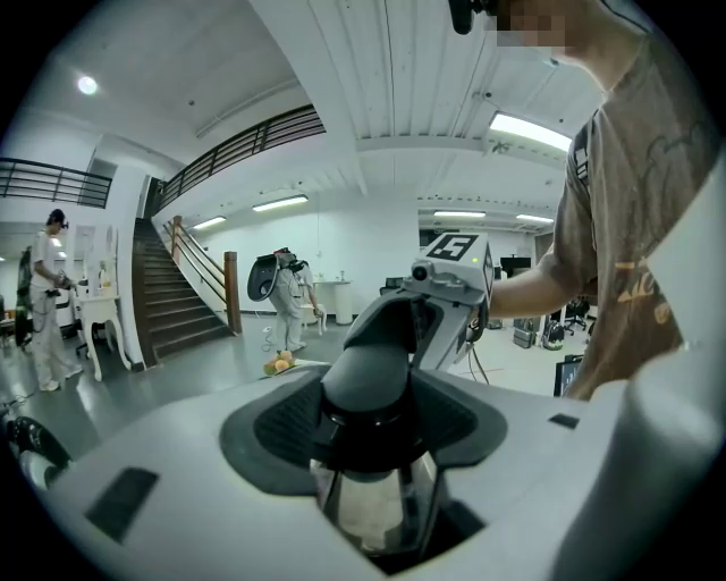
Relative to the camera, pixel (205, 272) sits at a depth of 245 cm.
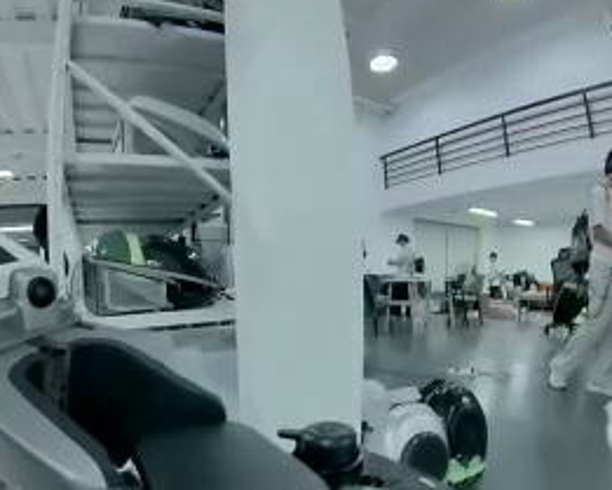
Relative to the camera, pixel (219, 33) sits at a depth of 104 cm.
